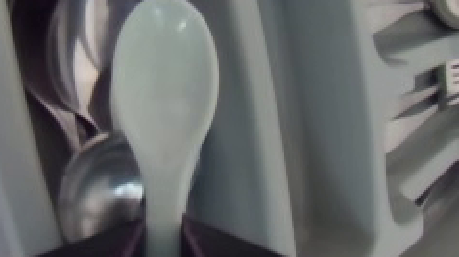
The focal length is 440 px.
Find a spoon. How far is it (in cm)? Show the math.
Position in the image: (95, 4)
Opposite edges: (48, 36), (114, 48)
Size in pixels = √((114 − 48)² + (48 − 36)²) = 67 px
Actual size ≈ 1.7 cm
Depth = focal length × actual size ÷ size in pixels = 440 × 1.7 ÷ 67 = 11.2 cm
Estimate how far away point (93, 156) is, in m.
0.102
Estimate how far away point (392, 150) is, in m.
0.221
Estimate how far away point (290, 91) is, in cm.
15.6
